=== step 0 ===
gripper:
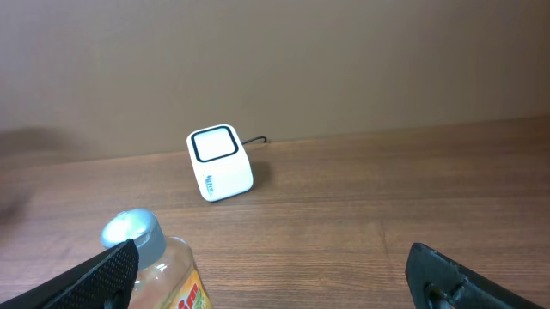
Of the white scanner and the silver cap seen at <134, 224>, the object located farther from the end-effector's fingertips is the white scanner.
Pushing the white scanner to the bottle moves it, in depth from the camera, closer
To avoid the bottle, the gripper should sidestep right.
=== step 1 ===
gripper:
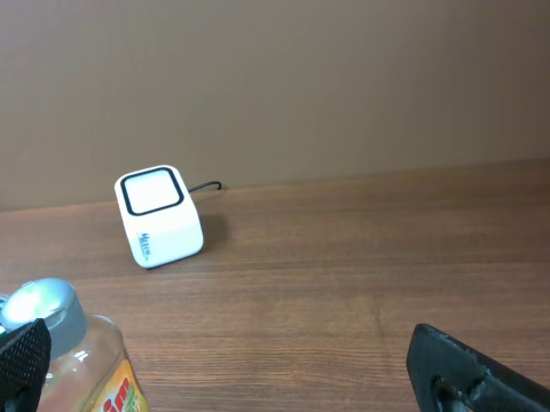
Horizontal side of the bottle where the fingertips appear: right
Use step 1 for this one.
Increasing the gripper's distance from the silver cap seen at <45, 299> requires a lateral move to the right.
